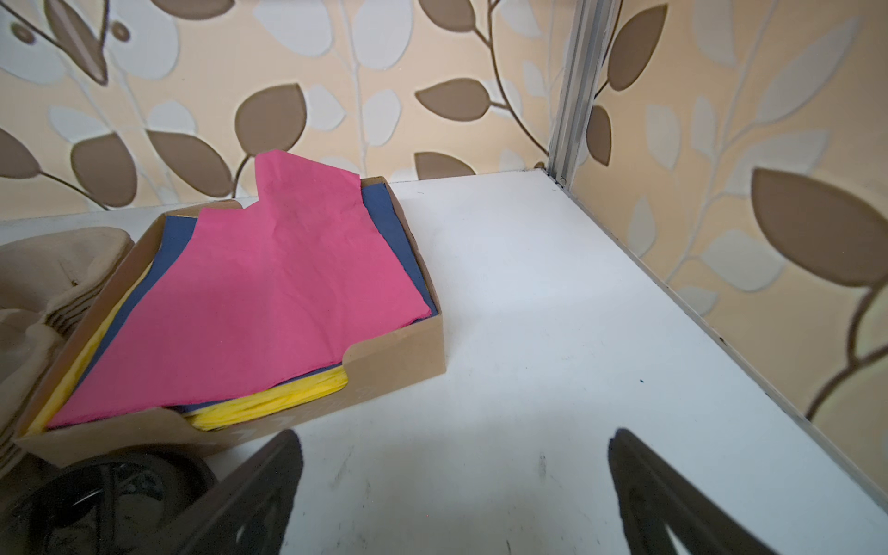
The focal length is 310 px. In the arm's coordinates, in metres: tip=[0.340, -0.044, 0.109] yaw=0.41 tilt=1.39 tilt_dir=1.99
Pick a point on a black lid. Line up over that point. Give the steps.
Black lid: pixel (105, 499)
Where the gripper would land: (456, 553)
Offset right in the picture ≈ -0.150 m
Offset up in the picture ≈ 0.005 m
Picture right, in the arm's axes = (cos(yaw), sin(yaw)) = (cos(0.41), sin(0.41)) = (0.917, 0.399)
Picture up, in the arm's axes = (-sin(yaw), cos(yaw)) = (-0.399, 0.917)
Move = offset right * picture right + offset up * picture up = -0.150 * (0.917, 0.399) + 0.005 * (-0.399, 0.917) = (-0.140, -0.055) m
New position = tip + move = (0.340, -0.044) + (-0.140, -0.055) = (0.200, -0.099) m
Length of the move = sqrt((-0.140)^2 + (-0.055)^2) = 0.150 m
Lined up already (within 0.02 m)? 0.150 >= 0.02, so no
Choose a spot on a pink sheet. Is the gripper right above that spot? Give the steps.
Pink sheet: pixel (269, 299)
Where the gripper would land: (456, 553)
Offset right in the picture ≈ -0.123 m
Offset up in the picture ≈ 0.109 m
Picture right, in the arm's axes = (cos(yaw), sin(yaw)) = (cos(0.41), sin(0.41)) = (0.917, 0.399)
Picture up, in the arm's axes = (-sin(yaw), cos(yaw)) = (-0.399, 0.917)
Move = offset right * picture right + offset up * picture up = -0.123 * (0.917, 0.399) + 0.109 * (-0.399, 0.917) = (-0.156, 0.051) m
New position = tip + move = (0.340, -0.044) + (-0.156, 0.051) = (0.184, 0.007) m
Length of the move = sqrt((-0.156)^2 + 0.051^2) = 0.164 m
Lined up (within 0.02 m)? 0.164 >= 0.02, so no
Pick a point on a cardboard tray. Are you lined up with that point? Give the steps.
Cardboard tray: pixel (398, 358)
Where the gripper would land: (456, 553)
Offset right in the picture ≈ -0.035 m
Offset up in the picture ≈ 0.082 m
Picture right, in the arm's axes = (cos(yaw), sin(yaw)) = (cos(0.41), sin(0.41)) = (0.917, 0.399)
Picture up, in the arm's axes = (-sin(yaw), cos(yaw)) = (-0.399, 0.917)
Move = offset right * picture right + offset up * picture up = -0.035 * (0.917, 0.399) + 0.082 * (-0.399, 0.917) = (-0.065, 0.061) m
New position = tip + move = (0.340, -0.044) + (-0.065, 0.061) = (0.275, 0.017) m
Length of the move = sqrt((-0.065)^2 + 0.061^2) = 0.089 m
Lined up (within 0.02 m)? 0.089 >= 0.02, so no
